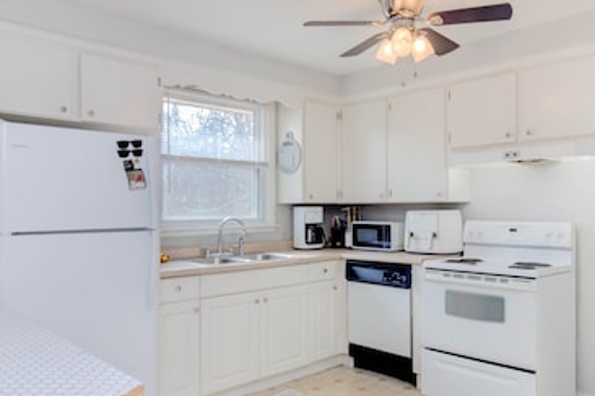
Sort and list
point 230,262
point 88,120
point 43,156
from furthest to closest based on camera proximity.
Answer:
point 230,262 > point 88,120 > point 43,156

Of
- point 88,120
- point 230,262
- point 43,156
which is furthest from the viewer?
point 230,262

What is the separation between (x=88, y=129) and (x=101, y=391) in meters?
2.40

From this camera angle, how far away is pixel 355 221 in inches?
173

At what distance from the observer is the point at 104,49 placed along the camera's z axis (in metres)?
3.15

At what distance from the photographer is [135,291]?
2726 mm

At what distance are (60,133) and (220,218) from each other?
1588 millimetres

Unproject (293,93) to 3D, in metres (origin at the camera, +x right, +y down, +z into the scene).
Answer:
(-0.02, -0.80, 4.11)

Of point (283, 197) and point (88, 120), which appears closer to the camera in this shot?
point (88, 120)

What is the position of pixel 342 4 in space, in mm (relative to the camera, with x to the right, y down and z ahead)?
(246, -1038, 2874)

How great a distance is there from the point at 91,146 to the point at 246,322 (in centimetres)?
141

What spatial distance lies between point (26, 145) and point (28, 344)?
126 centimetres

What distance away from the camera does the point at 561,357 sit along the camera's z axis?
9.58 feet

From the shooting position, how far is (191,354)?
10.1 ft

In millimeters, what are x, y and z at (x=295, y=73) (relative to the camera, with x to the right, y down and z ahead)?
(-9, -953, 4134)

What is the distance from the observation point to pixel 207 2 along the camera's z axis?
2953 mm

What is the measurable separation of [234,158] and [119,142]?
144 centimetres

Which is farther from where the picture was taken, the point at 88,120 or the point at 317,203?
the point at 317,203

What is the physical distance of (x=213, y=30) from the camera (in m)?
3.39

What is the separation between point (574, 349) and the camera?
308 centimetres

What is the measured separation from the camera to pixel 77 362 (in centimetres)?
124

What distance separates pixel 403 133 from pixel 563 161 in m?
1.14
